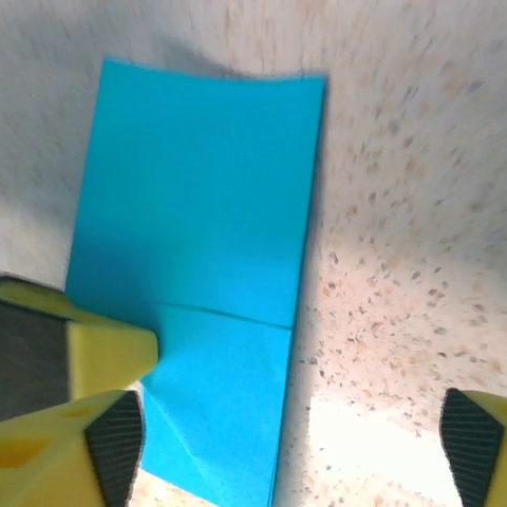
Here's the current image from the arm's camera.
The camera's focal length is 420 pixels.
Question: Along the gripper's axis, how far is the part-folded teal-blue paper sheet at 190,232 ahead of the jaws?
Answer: About 9.2 cm.

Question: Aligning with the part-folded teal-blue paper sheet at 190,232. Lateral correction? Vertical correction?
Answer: Left 4.2 cm, then up 0.5 cm.

